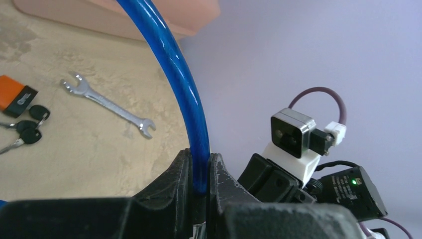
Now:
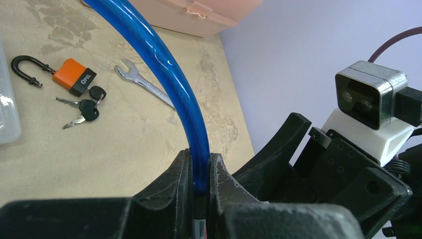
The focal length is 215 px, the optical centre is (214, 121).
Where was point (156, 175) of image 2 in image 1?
[109, 193]
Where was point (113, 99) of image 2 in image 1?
[59, 117]
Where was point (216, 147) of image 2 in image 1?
[174, 156]
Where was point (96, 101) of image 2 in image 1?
[38, 122]
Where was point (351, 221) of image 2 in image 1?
on the gripper
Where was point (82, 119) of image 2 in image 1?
[21, 142]
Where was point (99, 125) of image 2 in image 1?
[41, 147]
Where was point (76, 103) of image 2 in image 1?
[12, 125]
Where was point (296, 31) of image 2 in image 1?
[252, 42]
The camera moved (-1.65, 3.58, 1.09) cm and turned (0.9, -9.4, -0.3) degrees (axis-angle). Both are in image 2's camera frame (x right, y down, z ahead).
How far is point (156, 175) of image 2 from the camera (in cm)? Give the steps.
Match in image 1: (109, 193)
Lens distortion: small
With the camera's turn undone = (109, 193) rotated by (-0.9, 9.4, 0.3) degrees = (149, 192)
Shift in y = 192 - 175 = 17 px
Pixels from centre = 192 - 121 = 71 px
Depth = (focal length × move down - pixels from centre × move ahead) / shift = (215 × 3.58 - 71 × 1.09) / 17 = (769.7 - 77.39) / 17 = 692.31 / 17 = 40.7 cm
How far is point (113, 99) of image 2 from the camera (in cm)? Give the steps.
Match in image 1: (59, 117)
Lens distortion: small
With the camera's turn undone = (59, 117) rotated by (-0.9, 9.4, 0.3) degrees = (107, 120)
Shift in y = 120 - 99 = 21 px
Pixels from centre = 120 - 121 = -1 px
Depth = (focal length × move down - pixels from centre × move ahead) / shift = (215 × 3.58 - (-1) × 1.09) / 21 = (769.7 - (-1.09)) / 21 = 770.79 / 21 = 36.7 cm
